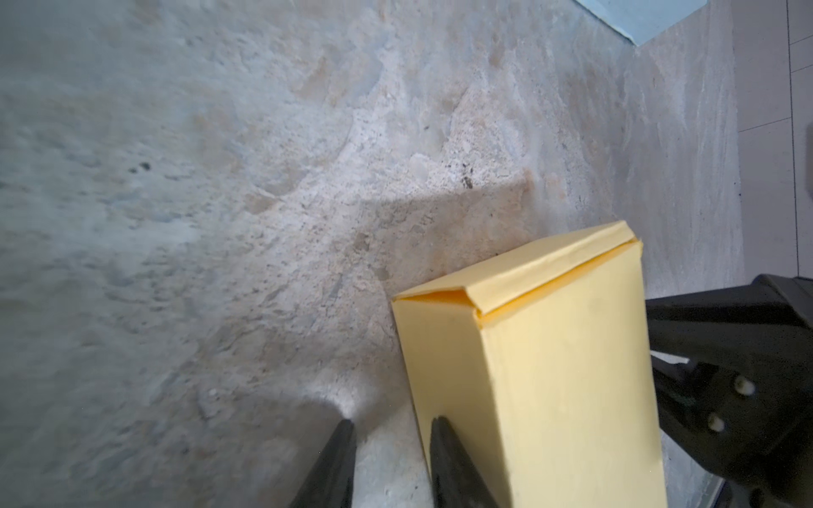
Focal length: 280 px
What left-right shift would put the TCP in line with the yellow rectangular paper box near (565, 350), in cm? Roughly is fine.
I'd say 6 cm right.
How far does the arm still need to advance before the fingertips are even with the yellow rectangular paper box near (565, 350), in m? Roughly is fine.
Roughly 0.01 m ahead of the tips.
